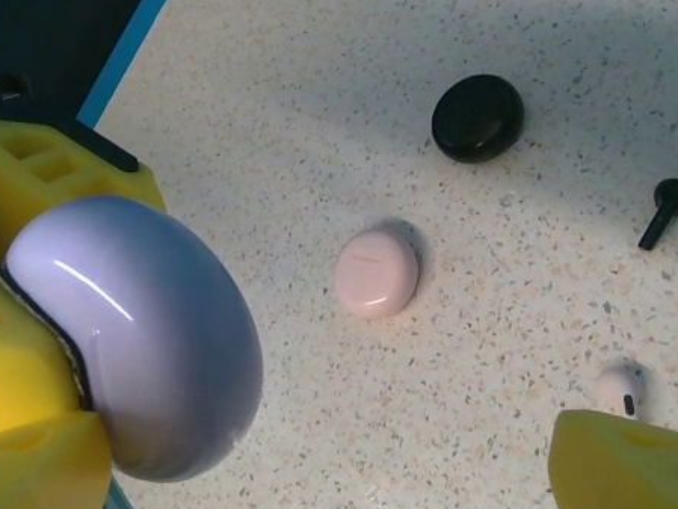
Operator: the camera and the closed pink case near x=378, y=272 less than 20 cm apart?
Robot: No.
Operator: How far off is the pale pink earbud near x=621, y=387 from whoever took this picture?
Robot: 24.1 cm.
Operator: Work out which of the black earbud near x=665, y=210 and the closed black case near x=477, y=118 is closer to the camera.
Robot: the black earbud
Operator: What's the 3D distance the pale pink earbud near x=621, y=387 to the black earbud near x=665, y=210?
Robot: Roughly 7.5 cm.
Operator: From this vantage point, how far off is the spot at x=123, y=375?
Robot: It's 8.5 cm away.
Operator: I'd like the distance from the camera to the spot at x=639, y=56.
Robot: The camera is 28.3 cm from the spot at x=639, y=56.
